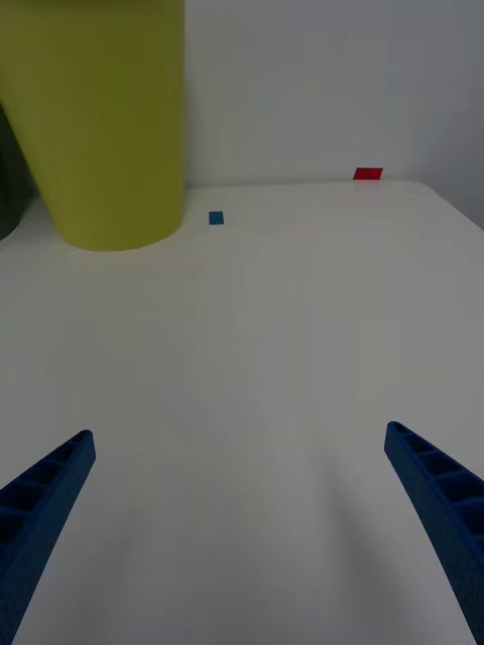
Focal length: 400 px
In this image, the depth of the light green bin at (101, 130) is roughly 361 mm.
As the crow flies, the point at (153, 160) to the light green bin at (101, 130) is 58 mm.
The distance between the lens and the point at (382, 47) is 481 mm.
From the lens, the point at (67, 33) is about 304 mm away.
